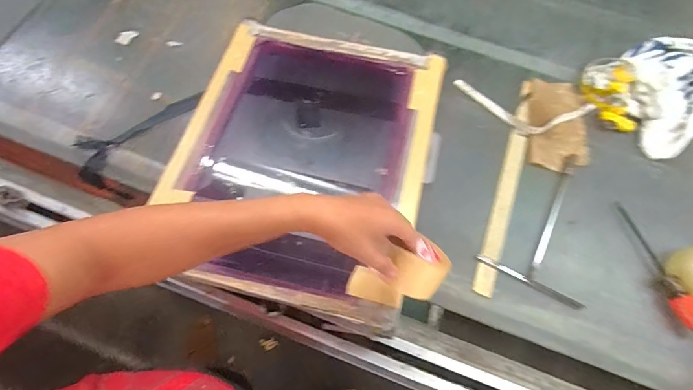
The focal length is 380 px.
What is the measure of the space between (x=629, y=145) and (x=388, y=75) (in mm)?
498

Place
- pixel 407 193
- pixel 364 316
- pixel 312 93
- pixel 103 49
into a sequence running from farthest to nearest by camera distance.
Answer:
pixel 103 49, pixel 312 93, pixel 407 193, pixel 364 316

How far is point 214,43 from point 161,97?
16.3cm

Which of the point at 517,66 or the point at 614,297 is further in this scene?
the point at 517,66

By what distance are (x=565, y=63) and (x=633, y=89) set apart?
14.1 cm

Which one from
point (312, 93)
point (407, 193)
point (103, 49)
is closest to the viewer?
point (407, 193)

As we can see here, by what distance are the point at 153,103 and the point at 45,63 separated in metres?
0.25

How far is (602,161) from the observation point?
2.474 feet

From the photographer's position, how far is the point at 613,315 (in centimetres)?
65.8

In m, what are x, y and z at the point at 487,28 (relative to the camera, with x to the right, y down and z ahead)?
(0.323, -0.383, 0.878)

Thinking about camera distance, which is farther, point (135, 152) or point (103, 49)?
point (103, 49)

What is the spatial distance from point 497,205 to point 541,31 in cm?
44.9

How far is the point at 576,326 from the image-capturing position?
65.4 cm

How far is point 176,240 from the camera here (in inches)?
14.98

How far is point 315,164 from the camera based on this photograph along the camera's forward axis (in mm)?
690

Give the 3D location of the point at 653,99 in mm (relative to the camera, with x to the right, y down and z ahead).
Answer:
(620, -193, 776)

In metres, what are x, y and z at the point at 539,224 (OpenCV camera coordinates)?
(0.360, 0.056, 0.717)

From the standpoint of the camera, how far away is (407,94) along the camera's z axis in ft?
2.42

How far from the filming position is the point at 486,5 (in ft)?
2.91

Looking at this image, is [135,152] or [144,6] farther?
[144,6]

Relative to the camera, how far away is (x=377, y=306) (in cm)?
56.9

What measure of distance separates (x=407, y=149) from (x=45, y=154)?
27.27 inches

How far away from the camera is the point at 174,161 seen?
690 mm
